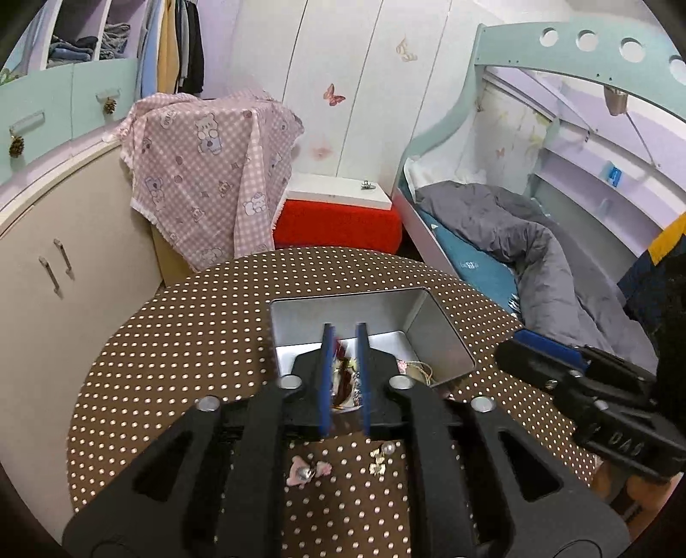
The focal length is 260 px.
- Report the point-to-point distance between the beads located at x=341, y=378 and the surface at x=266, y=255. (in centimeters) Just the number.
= 19.0
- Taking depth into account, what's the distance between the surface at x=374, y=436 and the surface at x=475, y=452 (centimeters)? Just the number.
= 2.9
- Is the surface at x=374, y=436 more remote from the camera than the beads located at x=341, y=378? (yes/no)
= no
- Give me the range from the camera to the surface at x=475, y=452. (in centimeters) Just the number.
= 4.9
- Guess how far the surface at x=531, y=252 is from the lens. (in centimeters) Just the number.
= 86.8
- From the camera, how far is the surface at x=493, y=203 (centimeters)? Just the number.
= 123.3
